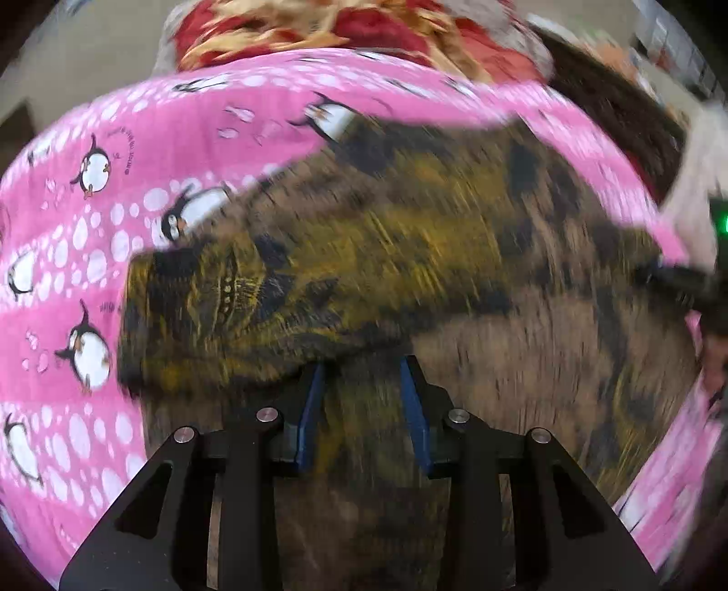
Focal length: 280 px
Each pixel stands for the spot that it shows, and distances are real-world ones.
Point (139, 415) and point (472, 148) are 274mm apart.
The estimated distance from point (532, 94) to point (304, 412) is 590mm.
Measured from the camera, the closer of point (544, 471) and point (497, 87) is point (544, 471).
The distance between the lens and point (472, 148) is 181mm.
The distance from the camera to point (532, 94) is 343mm.
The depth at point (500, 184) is 177mm.
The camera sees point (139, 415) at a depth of 97mm.
